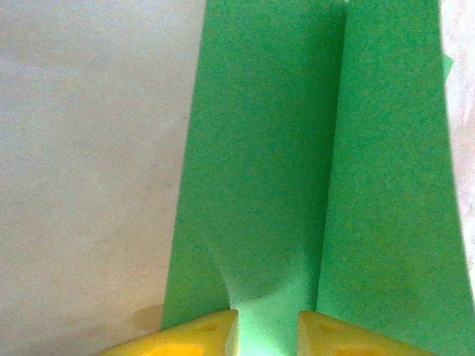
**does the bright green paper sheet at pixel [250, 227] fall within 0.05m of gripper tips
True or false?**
true

